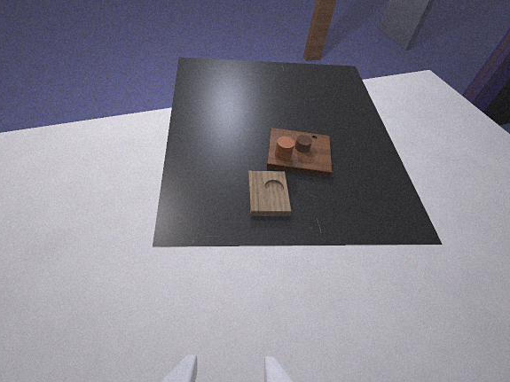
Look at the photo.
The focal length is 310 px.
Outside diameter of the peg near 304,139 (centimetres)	2.4
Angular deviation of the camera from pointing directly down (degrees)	41
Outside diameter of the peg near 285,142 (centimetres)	2.5
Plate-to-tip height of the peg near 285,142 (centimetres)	2.5
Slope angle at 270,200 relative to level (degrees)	0
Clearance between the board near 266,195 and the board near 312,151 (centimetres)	1.3
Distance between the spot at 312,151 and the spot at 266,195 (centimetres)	12.1
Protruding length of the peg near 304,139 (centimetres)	1.5
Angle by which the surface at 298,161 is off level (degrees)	0
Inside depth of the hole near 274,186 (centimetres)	0.5
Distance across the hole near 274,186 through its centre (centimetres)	2.6
